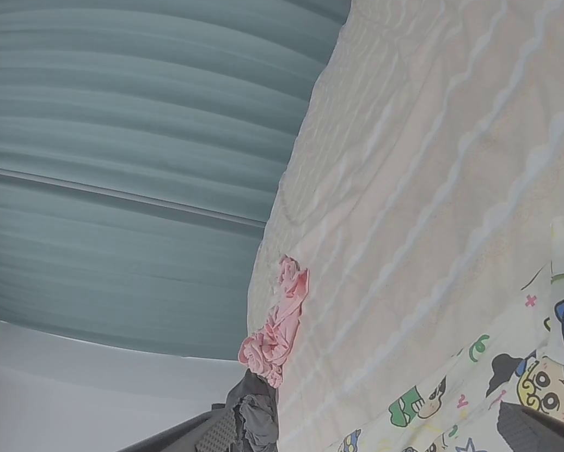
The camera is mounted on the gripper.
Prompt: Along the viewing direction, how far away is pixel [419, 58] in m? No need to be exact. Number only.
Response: 0.35

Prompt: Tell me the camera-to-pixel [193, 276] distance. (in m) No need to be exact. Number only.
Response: 2.01

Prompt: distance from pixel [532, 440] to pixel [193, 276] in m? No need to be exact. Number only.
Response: 2.11

